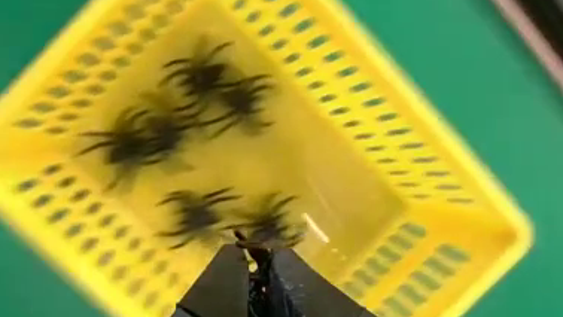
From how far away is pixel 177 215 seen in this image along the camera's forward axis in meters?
0.196

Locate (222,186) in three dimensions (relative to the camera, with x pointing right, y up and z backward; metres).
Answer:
(-0.025, -0.012, -0.200)

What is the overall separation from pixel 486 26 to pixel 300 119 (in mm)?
94

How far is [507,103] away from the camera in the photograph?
9.15 inches

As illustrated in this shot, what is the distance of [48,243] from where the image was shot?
13.7 cm

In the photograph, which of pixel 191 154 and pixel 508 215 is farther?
pixel 191 154

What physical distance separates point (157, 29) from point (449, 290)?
0.466 ft

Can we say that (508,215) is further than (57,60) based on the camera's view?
Yes

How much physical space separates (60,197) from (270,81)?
9.3 centimetres

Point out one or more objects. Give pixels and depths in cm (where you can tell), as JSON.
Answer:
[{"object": "small black spider trinket", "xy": [259, 302]}, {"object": "yellow basket", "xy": [45, 121], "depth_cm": 15.7}]

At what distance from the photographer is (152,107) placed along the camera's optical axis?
0.190 meters

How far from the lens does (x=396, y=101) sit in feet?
0.540

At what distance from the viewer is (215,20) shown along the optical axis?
0.193 metres

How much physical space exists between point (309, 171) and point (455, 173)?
58mm

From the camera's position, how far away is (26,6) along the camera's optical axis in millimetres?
183

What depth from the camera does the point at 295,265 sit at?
95mm

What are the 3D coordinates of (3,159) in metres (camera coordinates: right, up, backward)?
(-0.087, 0.000, -0.144)

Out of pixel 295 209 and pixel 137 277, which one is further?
pixel 295 209
